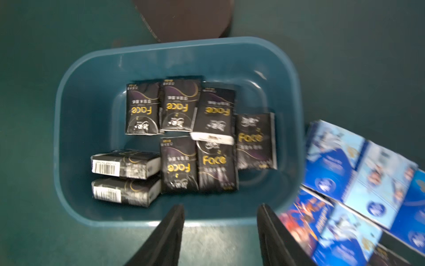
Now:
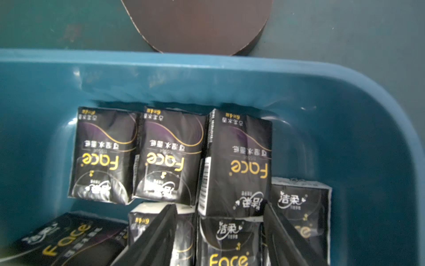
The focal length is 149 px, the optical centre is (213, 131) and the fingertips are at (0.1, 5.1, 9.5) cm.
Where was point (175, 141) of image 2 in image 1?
[182, 95]
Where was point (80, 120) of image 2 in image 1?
[128, 90]
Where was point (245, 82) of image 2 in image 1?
[213, 53]
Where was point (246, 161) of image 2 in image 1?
[216, 107]
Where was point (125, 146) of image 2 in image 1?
[154, 101]
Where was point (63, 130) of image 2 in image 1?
[119, 97]
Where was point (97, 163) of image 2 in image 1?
[140, 111]
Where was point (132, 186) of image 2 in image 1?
[159, 124]
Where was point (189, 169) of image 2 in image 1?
[191, 109]
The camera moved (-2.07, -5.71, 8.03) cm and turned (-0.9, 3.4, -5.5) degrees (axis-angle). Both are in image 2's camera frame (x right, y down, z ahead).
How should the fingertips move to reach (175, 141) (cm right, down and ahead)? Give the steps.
Match in image 1: (182, 95)
Lens distortion: small
With the camera's turn undone = (182, 95) rotated by (0.9, -3.4, 5.5) degrees = (176, 89)
Disparity in y = 89 - 141 = -52 px
Pixels from centre = 89 - 131 = -42 px
Depth = (focal length × move down - pixels from centre × move ahead) / disparity = (149 × (-5.71) - (-42) × 8.03) / (-52) = (-850.79 - (-337.26)) / (-52) = -513.53 / (-52) = 9.9 cm
Right of the camera = (x - centre x) × depth / focal length = (175 - 213) × 9.9 / 149 = -2.5 cm
Down from the camera = (y - centre y) × depth / focal length = (141 - 131) × 9.9 / 149 = 0.7 cm
Offset = (right, down, depth) - fingertips = (-2.5, 0.7, 9.9) - (0.1, 5.1, 9.5) = (-2.6, -4.4, 0.4) cm
Would closing now pinch that exact spot? no
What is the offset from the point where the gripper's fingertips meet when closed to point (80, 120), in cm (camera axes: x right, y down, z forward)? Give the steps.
Match in image 1: (128, 90)
Lens distortion: small, but non-square pixels can throw off triangulation
Estimated depth ≈ 10.4 cm
Right of the camera = (x - centre x) × depth / focal length = (80 - 213) × 10.4 / 149 = -9.3 cm
Down from the camera = (y - centre y) × depth / focal length = (120 - 131) × 10.4 / 149 = -0.8 cm
Offset = (right, down, depth) - fingertips = (-9.3, -0.8, 10.4) - (0.1, 5.1, 9.5) = (-9.4, -5.9, 0.9) cm
Would closing now pinch that exact spot? no
